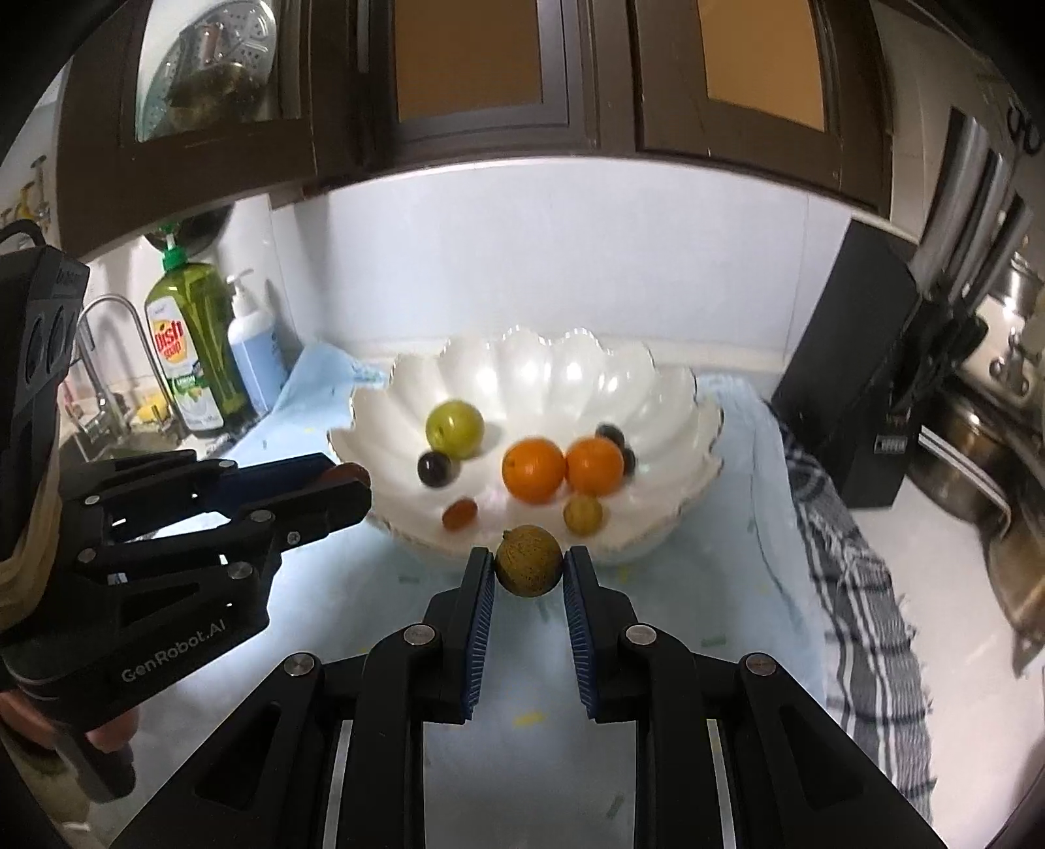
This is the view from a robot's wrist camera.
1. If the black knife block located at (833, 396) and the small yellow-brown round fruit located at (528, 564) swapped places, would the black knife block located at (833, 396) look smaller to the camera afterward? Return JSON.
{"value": "no"}
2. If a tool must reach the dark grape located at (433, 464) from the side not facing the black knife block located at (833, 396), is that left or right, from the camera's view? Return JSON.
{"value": "left"}
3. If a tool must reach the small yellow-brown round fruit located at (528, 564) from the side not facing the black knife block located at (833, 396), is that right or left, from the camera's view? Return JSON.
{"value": "left"}
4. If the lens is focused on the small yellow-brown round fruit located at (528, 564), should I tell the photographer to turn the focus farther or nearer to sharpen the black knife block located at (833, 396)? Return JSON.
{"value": "farther"}
